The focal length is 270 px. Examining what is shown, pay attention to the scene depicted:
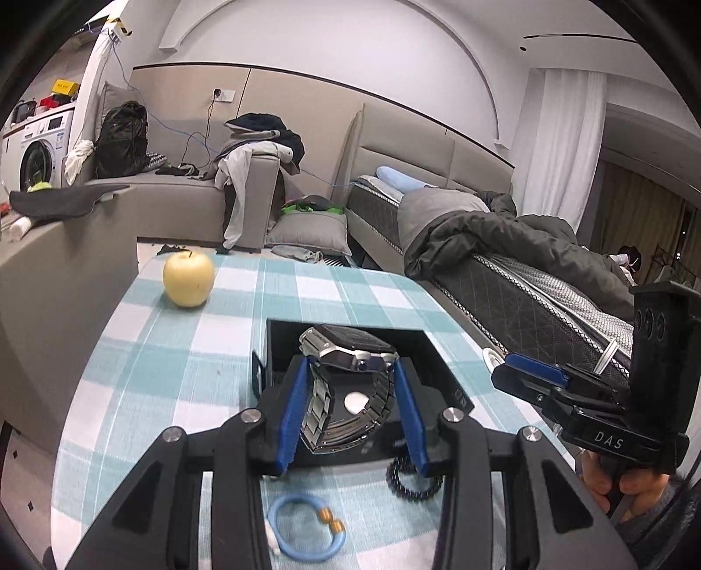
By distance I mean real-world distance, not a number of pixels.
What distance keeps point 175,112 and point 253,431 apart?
7.016 ft

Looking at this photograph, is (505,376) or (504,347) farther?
(504,347)

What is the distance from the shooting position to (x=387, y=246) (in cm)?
127.9

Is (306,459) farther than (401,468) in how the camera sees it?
No

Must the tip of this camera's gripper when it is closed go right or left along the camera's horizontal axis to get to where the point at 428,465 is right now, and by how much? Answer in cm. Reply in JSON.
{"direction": "right", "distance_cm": 2.3}

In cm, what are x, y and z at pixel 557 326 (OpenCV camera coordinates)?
(51.3, 6.8, 51.9)

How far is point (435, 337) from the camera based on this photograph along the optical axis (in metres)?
0.439

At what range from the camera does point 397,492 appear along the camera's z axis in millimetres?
190

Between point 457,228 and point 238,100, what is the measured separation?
1.759 meters

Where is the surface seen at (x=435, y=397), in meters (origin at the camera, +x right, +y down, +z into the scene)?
(0.031, 0.035, 0.089)

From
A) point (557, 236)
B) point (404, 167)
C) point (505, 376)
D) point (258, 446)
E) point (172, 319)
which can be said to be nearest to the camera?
point (258, 446)

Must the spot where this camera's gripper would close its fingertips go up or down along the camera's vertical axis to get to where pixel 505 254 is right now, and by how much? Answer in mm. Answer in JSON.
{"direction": "up", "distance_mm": 168}

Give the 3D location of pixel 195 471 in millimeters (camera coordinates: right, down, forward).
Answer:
(-48, 54, 61)

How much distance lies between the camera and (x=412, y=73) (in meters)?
1.596

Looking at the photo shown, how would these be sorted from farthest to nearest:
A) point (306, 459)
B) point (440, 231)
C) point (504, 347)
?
point (440, 231), point (504, 347), point (306, 459)

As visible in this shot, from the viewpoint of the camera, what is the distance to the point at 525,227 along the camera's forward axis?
25.91 inches

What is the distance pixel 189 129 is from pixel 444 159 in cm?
196.9

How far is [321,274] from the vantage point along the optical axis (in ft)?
1.753

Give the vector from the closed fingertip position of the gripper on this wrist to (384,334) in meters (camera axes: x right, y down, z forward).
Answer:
(0.037, 0.004, 0.156)

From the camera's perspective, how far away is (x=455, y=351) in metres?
0.417

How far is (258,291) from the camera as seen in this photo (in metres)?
0.415

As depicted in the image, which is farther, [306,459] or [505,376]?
[306,459]

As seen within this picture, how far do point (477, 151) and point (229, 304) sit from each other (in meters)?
2.535

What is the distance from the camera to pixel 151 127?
1.117 metres

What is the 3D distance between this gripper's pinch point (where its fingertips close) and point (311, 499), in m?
0.131

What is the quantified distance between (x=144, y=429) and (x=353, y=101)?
217.6 cm

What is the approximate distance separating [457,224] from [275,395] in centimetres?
84.9
